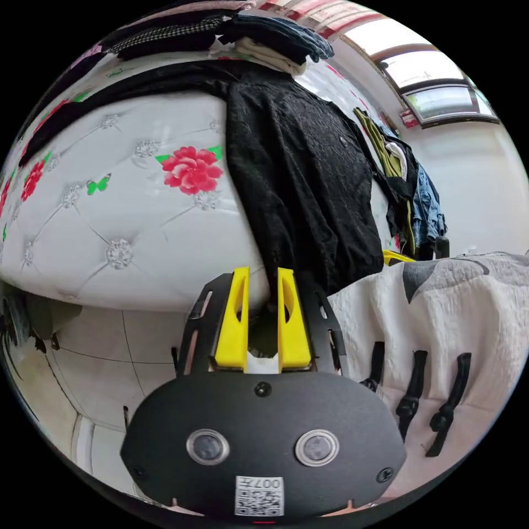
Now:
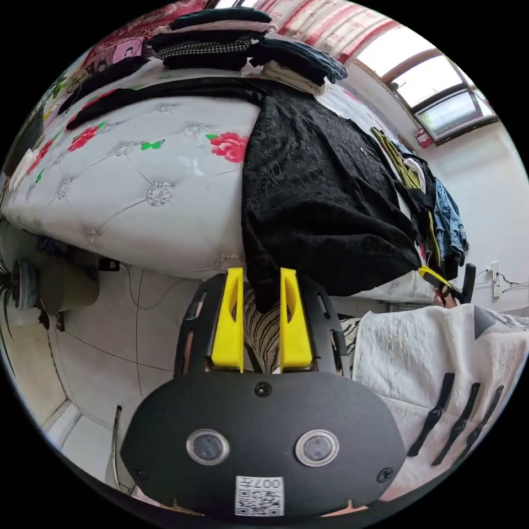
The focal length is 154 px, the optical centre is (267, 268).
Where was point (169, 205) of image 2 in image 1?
[133, 266]
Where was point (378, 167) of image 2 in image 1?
[358, 158]
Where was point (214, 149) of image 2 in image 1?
[167, 178]
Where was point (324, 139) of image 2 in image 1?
[298, 132]
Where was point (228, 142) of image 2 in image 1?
[184, 163]
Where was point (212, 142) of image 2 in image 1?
[164, 167]
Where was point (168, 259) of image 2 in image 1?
[148, 309]
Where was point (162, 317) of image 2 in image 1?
[147, 314]
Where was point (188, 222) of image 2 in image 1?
[157, 281]
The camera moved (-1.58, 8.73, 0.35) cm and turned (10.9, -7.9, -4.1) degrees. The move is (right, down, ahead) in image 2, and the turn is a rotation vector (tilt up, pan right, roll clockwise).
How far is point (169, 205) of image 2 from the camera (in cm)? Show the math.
Match in image 1: (133, 266)
Lens distortion: too large to triangulate
Depth ≈ 14.8 cm
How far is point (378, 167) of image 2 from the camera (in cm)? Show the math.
Match in image 1: (358, 158)
Lens distortion: too large to triangulate
Depth ≈ 36.3 cm
